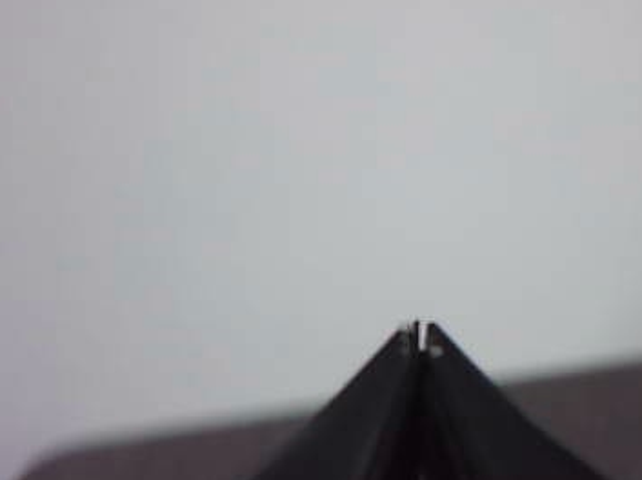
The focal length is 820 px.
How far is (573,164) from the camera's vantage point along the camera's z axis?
79.4 cm

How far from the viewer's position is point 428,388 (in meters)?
0.110

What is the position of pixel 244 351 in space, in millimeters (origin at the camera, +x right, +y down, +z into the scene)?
(-75, 111, 850)

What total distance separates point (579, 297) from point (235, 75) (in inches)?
16.10

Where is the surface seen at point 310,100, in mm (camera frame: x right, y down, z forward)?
(-11, -133, 785)

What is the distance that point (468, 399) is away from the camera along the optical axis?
10.3 cm

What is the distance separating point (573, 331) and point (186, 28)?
1.601ft

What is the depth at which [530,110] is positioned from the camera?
2.566 feet

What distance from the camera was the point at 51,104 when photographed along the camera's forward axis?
2.601 feet

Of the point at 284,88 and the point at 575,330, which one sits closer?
the point at 284,88

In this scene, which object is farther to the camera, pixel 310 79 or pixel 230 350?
pixel 230 350

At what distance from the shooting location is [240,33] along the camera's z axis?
772mm

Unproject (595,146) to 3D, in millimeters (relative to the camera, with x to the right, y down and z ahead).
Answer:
(271, -92, 789)

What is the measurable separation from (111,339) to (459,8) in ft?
1.529

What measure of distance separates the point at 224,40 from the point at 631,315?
49.3cm

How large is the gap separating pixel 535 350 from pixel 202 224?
1.183ft

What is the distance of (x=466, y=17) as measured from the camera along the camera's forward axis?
762 millimetres

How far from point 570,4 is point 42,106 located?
503 millimetres

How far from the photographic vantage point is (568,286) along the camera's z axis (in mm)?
827

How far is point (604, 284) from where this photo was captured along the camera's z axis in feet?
2.711
